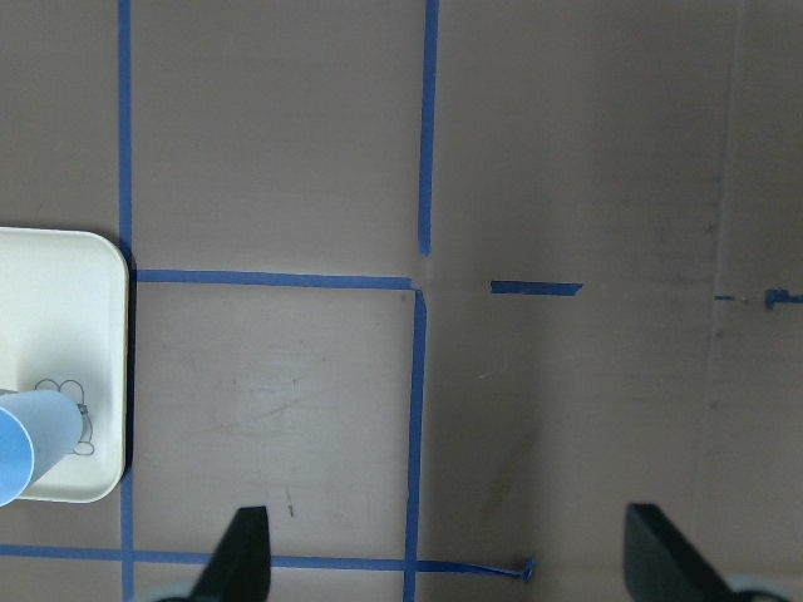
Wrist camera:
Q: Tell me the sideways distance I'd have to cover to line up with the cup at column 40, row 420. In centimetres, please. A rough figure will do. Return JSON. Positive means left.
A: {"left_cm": 28}
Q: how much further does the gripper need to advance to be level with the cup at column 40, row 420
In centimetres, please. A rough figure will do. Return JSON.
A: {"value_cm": 25}
